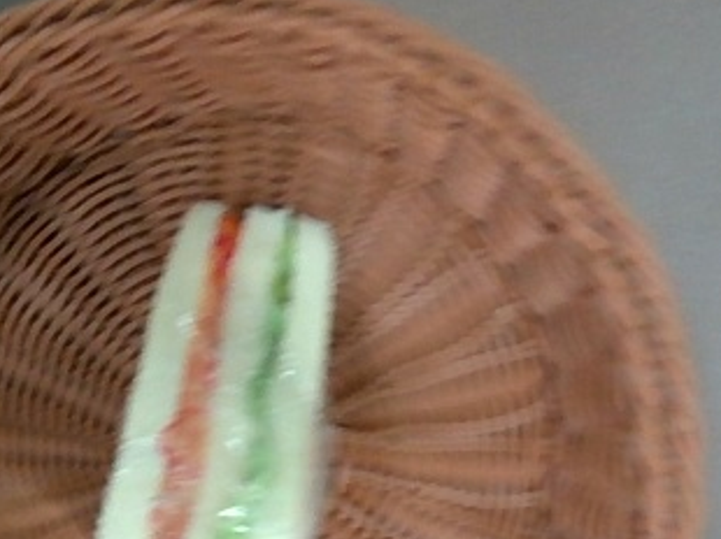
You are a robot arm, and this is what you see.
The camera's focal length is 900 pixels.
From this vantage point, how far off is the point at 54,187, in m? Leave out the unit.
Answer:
0.307
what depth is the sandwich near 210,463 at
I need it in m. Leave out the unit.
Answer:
0.234
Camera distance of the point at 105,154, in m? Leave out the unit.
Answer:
0.303
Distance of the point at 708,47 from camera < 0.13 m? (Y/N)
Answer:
N
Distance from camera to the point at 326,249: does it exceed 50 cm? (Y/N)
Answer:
N
